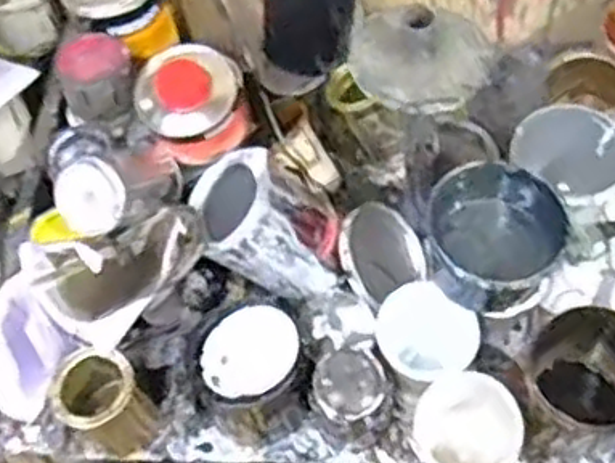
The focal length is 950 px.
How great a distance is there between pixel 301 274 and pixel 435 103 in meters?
0.249

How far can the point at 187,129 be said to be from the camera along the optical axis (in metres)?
0.938

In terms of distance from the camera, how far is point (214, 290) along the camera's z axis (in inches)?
38.78

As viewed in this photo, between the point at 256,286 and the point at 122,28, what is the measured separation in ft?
1.074

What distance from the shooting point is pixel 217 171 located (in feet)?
3.076

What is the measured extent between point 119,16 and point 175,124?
0.184 m

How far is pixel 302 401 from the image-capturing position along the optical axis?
0.889 metres

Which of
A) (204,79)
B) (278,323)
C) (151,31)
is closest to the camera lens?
(278,323)

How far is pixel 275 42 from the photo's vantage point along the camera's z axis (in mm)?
993

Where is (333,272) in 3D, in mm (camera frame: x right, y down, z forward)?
(25, 40, 930)

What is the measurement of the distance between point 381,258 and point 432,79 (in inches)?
10.19

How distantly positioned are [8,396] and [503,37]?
0.690 m

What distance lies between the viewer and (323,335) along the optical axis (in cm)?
96.0

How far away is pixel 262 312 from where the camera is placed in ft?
2.813

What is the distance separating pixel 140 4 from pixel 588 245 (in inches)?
21.49

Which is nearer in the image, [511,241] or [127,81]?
[511,241]

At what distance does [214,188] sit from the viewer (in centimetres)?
91.4

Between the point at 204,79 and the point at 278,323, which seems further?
the point at 204,79

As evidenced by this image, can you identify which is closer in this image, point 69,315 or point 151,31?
point 69,315

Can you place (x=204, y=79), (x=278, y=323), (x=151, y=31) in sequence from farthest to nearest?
(x=151, y=31), (x=204, y=79), (x=278, y=323)

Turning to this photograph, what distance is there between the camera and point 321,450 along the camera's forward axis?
93.1 centimetres

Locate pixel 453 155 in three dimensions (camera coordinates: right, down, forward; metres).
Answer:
(0.165, -0.086, 1.069)

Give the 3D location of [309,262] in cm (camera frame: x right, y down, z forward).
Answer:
(0.2, 3.0, 91.7)
